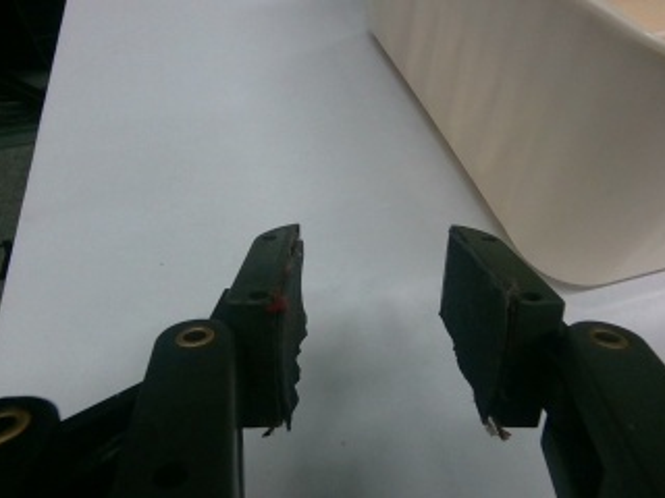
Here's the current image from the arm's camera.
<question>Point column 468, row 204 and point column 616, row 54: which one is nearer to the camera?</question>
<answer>point column 616, row 54</answer>
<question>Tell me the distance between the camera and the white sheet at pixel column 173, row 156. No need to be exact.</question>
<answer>approximately 211 mm</answer>
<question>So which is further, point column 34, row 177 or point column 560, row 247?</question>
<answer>point column 34, row 177</answer>
